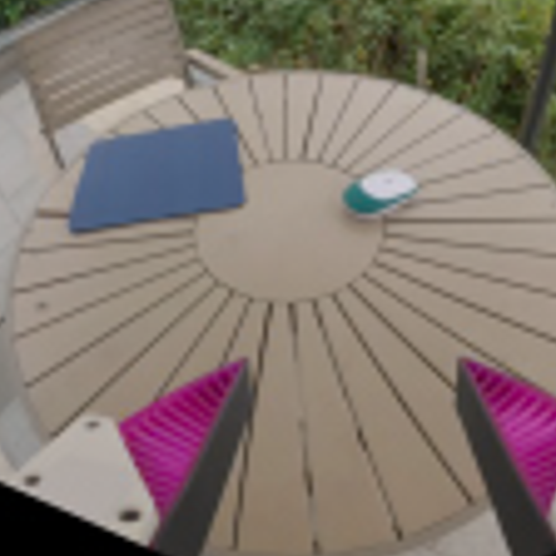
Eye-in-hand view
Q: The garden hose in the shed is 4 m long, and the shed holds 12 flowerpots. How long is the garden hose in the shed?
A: The garden hose is 4 m long.
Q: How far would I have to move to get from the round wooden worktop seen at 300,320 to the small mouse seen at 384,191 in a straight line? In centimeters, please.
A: 19.5 centimeters.
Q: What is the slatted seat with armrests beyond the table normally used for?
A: Sitting on
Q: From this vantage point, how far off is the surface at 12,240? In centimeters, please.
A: 153.6 centimeters.
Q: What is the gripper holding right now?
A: Nothing
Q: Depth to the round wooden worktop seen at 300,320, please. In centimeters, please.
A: 45.6 centimeters.
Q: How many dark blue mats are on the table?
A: There is one dark blue mat on the table.
